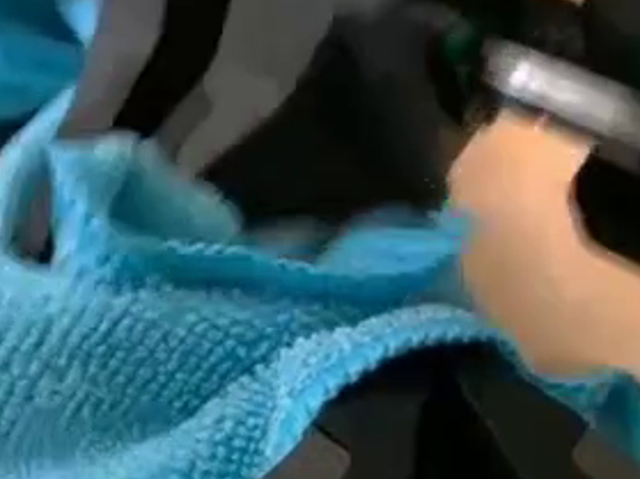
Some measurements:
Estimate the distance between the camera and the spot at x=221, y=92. 5.2 inches.
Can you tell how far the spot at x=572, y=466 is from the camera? 2.6 inches.
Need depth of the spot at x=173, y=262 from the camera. 4.5 inches.
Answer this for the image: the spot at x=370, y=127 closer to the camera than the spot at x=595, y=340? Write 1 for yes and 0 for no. 1
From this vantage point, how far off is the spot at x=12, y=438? 4.3 inches.
